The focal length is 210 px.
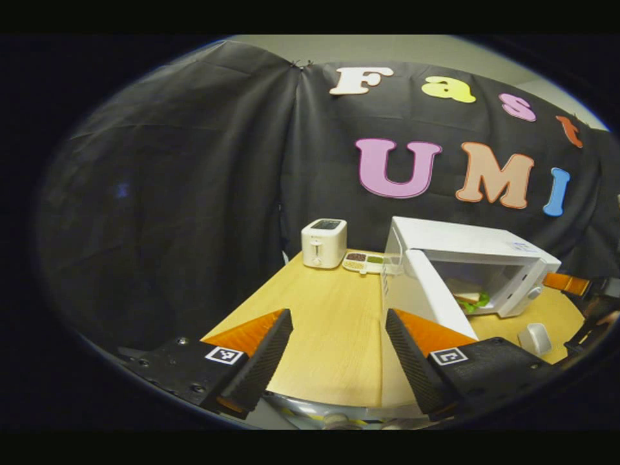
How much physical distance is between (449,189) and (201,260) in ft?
3.078

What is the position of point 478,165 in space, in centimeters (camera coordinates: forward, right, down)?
(53.1, 60.7, -28.9)

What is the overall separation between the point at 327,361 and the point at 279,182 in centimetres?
76.1

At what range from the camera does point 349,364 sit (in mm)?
305

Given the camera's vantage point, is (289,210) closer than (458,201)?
No

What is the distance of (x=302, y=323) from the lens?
428 millimetres

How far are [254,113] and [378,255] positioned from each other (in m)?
0.799

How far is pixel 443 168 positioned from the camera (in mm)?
600

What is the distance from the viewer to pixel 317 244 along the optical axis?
0.648m

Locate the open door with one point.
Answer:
[423,294]

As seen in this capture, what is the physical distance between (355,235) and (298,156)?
44.3 cm

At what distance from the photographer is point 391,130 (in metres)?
0.640

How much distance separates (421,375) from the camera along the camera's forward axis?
0.194ft

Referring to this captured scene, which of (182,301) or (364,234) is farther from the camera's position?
(364,234)

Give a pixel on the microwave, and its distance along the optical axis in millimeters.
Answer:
[475,259], 309 millimeters

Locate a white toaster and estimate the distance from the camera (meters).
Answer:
(323, 243), 0.645 meters

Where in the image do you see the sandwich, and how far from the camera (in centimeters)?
[471, 299], 34.5 centimeters

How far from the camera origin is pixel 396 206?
0.734 metres

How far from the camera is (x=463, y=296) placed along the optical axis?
359 millimetres

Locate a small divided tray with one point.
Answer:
(363, 260)

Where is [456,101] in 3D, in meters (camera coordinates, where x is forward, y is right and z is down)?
(0.490, 0.538, -0.595)

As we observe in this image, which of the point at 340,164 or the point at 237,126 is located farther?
the point at 340,164
